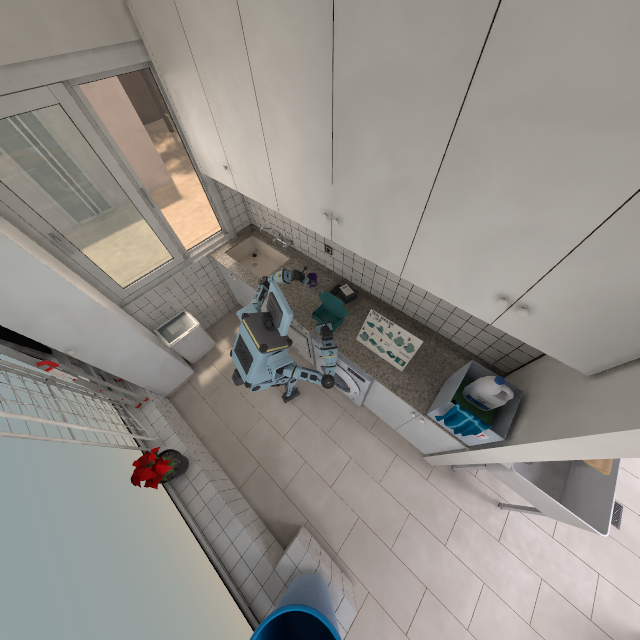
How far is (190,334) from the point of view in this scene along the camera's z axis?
8.182 feet

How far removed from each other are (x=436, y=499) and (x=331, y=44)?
2.95 meters

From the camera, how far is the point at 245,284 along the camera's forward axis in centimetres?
239.0

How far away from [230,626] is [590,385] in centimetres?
210.4

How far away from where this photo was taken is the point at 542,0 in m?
0.49

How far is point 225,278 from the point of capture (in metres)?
2.79

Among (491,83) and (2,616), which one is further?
(2,616)

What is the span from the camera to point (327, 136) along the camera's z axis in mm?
1010

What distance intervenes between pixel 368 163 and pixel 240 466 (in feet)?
8.45

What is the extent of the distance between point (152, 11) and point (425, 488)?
3674mm

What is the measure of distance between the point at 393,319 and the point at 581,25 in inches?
63.69

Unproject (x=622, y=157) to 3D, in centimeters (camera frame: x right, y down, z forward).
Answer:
(71.4, -38.4, 55.0)

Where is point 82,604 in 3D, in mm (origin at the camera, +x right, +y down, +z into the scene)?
(-855, 1024, 838)

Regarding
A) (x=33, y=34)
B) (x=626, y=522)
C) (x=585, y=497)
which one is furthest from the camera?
(x=626, y=522)

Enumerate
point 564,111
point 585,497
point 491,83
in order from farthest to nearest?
point 585,497 > point 491,83 > point 564,111

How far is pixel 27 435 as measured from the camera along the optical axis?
1124 mm

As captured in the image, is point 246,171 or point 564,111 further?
point 246,171

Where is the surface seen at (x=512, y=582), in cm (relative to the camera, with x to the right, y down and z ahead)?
(144.4, 196.9, 174.6)

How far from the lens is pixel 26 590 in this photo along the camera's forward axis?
2.476ft

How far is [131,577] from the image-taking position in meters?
1.05

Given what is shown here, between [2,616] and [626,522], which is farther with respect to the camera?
[626,522]

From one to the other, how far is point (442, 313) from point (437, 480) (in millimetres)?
1561

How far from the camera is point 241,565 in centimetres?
154.8
